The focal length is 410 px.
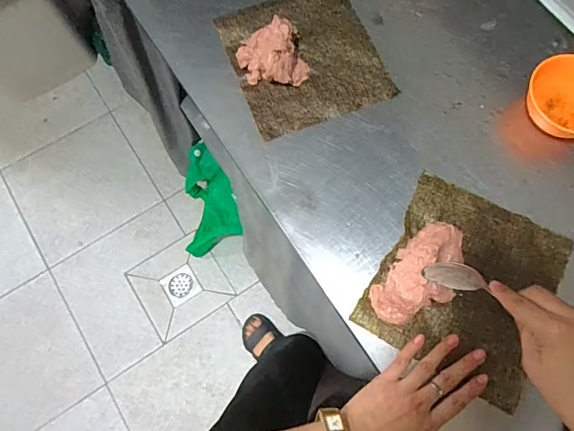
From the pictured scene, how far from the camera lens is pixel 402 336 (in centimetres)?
43.0

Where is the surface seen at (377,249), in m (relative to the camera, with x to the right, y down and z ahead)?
(0.103, 0.038, 0.458)

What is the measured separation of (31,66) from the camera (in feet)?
4.671

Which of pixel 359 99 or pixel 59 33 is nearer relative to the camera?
pixel 359 99

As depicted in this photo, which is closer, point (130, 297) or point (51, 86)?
point (130, 297)

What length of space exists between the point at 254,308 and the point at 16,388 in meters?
0.706

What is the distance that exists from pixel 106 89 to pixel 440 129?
1.345 metres

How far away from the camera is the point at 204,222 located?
4.271ft

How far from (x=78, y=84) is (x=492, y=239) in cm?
150.3

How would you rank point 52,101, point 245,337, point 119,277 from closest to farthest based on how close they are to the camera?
point 245,337 → point 119,277 → point 52,101

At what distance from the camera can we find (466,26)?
0.543 metres

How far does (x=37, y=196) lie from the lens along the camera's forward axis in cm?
139.3

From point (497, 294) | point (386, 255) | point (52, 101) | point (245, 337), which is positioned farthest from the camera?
point (52, 101)

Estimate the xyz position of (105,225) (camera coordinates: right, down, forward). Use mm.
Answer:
(-570, 30, 1357)

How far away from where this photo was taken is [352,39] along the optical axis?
0.543m

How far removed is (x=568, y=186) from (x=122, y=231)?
1.237 metres

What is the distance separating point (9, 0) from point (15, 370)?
105.2cm

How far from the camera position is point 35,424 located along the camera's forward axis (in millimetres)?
1213

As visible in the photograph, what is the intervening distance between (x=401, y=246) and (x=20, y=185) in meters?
1.388

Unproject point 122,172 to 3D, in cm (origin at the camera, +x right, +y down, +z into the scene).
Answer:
(-53.7, -14.3, 139.9)

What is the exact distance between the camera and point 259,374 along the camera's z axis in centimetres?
72.9

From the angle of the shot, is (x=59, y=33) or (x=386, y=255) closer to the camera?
(x=386, y=255)

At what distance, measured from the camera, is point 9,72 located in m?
1.400
